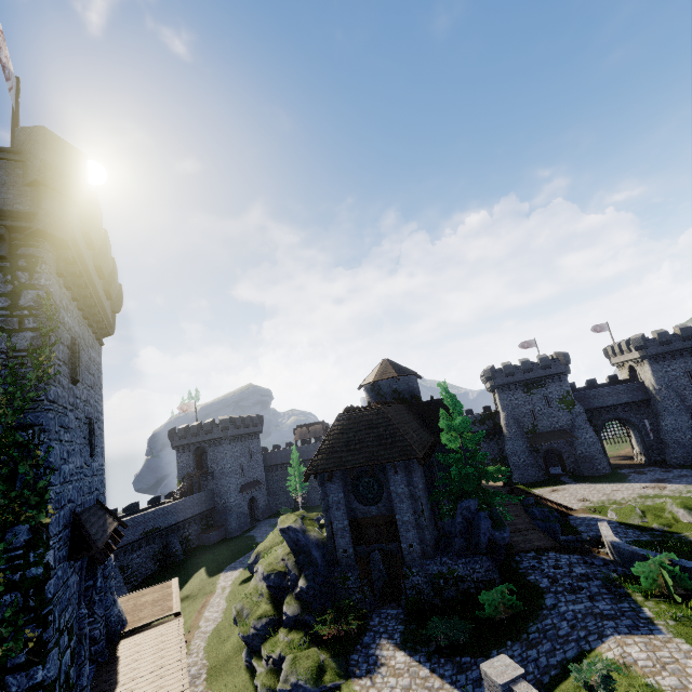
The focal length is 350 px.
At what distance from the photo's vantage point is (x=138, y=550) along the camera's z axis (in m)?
40.4

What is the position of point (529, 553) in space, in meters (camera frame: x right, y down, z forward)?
(9.76, 11.02, 18.42)

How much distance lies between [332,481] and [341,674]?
27.3ft

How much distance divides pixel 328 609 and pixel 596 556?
13.6m

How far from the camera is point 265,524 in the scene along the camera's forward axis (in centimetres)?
5300

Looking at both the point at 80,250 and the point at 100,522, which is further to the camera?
the point at 100,522

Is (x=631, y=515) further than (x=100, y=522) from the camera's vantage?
Yes

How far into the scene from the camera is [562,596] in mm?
14492

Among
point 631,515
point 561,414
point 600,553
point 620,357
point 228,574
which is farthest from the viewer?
point 620,357

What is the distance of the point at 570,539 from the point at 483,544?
235 inches

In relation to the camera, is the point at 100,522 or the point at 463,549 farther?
the point at 463,549

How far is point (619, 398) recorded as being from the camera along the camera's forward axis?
50.5 metres

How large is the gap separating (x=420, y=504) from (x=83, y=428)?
53.4ft

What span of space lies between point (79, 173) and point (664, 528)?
35.9 meters

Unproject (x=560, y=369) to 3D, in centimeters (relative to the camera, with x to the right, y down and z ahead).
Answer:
(3133, 339, 5050)

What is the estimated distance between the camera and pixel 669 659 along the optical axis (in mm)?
10203

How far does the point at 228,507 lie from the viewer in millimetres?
52062

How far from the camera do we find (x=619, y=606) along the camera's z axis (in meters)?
13.0

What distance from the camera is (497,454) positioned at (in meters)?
54.4

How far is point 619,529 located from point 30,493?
31971 millimetres

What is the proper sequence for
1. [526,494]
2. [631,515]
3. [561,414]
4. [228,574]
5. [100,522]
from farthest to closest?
[561,414]
[228,574]
[526,494]
[631,515]
[100,522]

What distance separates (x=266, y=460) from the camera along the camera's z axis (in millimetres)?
66188

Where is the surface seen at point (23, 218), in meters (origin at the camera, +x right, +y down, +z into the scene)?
(-9.29, -3.66, 9.96)
